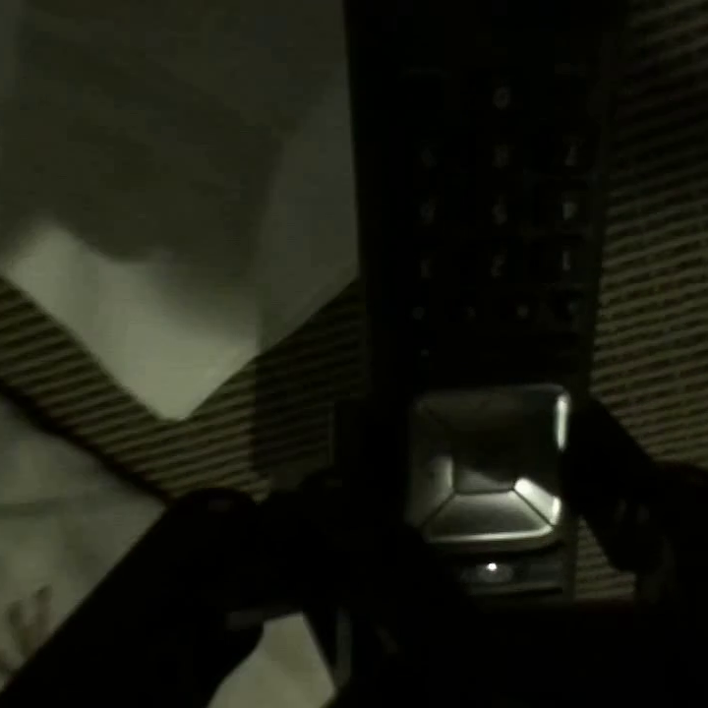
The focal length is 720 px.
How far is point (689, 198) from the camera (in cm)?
19.2
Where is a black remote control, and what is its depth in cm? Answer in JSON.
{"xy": [480, 75], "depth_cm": 12.9}
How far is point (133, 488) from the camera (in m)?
0.249
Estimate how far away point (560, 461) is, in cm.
14.9
